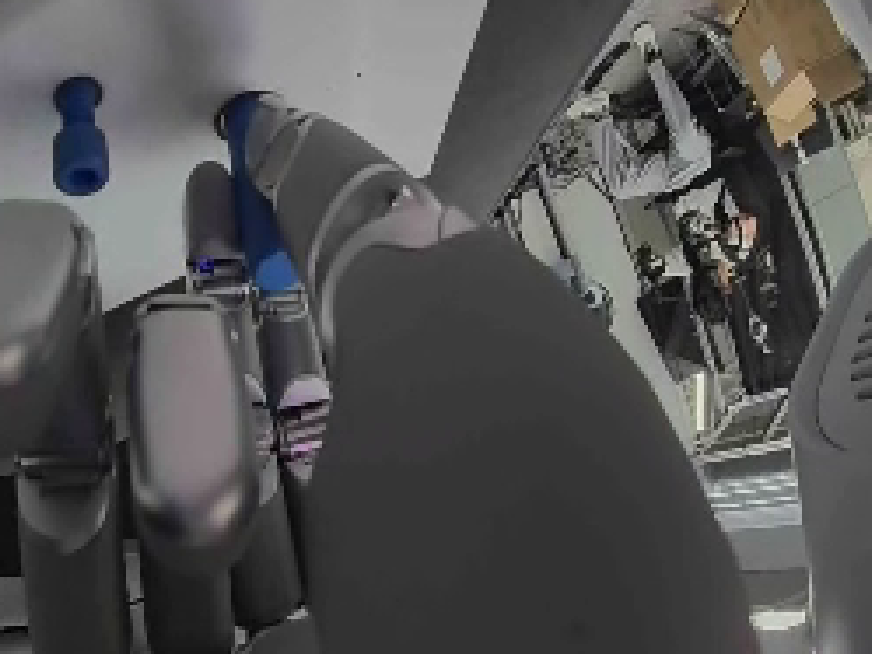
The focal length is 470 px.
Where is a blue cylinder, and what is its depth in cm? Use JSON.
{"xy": [78, 155], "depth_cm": 8.6}
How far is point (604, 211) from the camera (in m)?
3.050
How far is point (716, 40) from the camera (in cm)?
205.8
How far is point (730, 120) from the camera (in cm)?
218.5
